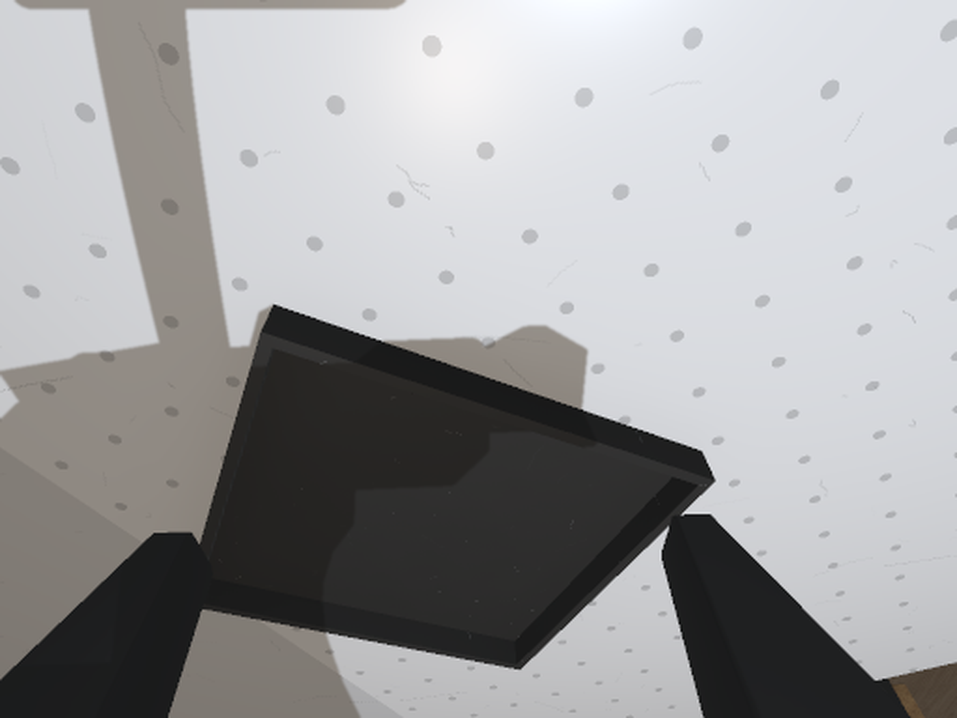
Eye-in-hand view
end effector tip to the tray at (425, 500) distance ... 12.6 cm
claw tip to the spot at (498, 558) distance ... 16.0 cm
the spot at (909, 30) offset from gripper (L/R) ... right 11.5 cm
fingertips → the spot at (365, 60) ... 11.4 cm
